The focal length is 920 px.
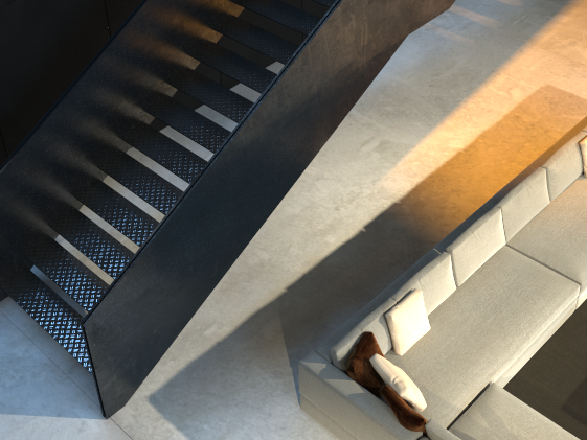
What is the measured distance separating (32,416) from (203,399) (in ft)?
4.51

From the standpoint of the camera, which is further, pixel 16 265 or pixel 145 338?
pixel 16 265

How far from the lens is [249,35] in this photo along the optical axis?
8.66 m

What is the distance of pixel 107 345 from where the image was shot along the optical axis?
7.00 m

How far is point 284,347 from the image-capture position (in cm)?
794

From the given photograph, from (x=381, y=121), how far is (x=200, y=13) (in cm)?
266

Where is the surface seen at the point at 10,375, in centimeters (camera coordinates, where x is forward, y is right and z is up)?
(778, -238, -130)

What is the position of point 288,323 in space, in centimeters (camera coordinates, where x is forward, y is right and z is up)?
(814, -5, -88)

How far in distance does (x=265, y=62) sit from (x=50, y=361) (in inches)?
187

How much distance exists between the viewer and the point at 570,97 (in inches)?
412

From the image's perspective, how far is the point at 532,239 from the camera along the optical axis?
8.27 m

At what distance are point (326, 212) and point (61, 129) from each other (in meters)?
2.76

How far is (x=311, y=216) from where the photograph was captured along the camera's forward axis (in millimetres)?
9123

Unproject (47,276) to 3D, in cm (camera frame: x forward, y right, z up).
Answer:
(817, -219, -50)

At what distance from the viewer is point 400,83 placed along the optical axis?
1079 centimetres

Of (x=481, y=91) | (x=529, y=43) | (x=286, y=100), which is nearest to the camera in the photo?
(x=286, y=100)

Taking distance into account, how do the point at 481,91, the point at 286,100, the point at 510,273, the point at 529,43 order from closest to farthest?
the point at 286,100
the point at 510,273
the point at 481,91
the point at 529,43

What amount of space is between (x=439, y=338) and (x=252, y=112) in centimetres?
232

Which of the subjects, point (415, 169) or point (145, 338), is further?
point (415, 169)

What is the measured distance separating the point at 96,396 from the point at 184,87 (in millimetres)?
2925

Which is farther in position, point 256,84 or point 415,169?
point 415,169

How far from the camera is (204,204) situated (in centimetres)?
708

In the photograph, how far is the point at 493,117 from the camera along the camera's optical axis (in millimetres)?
10244
